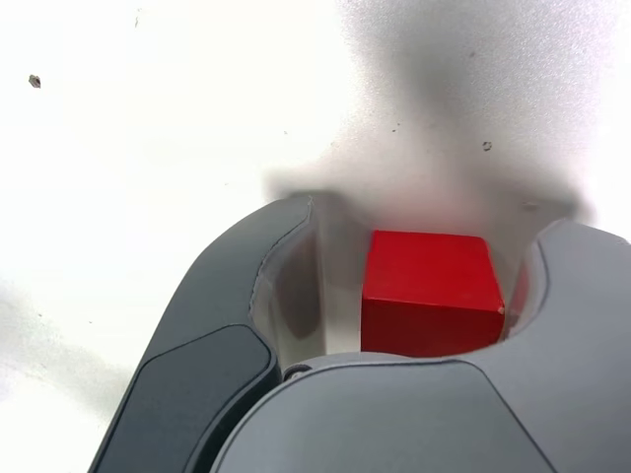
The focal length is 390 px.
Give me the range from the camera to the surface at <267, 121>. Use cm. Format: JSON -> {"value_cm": 13.0}
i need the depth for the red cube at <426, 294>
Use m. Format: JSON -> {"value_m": 0.109}
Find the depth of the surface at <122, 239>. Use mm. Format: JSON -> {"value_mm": 174}
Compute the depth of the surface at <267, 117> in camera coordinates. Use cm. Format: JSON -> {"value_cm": 12.9}
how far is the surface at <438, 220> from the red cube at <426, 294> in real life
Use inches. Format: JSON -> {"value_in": 1.5}
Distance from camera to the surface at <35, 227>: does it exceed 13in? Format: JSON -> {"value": false}
